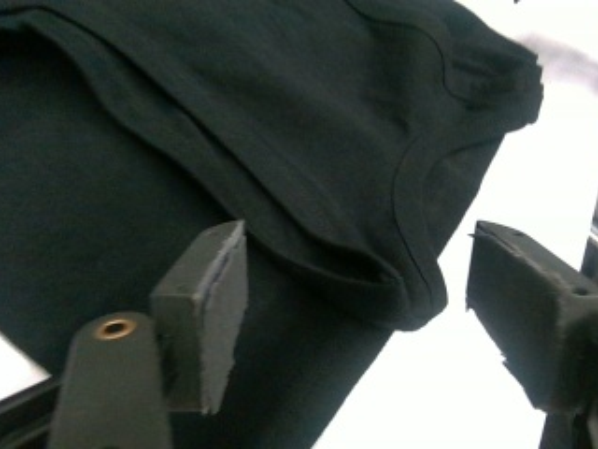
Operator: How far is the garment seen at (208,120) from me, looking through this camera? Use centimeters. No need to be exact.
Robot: That's 19 cm.
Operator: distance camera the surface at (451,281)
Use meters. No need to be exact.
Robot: 0.19 m or so.
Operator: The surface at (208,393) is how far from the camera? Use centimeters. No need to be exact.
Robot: Depth: 7 cm.
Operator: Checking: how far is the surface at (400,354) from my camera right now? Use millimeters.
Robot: 164 mm, roughly.
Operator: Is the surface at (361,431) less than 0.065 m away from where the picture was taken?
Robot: No.
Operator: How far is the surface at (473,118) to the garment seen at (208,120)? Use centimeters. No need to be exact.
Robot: Around 16 cm, point to point.
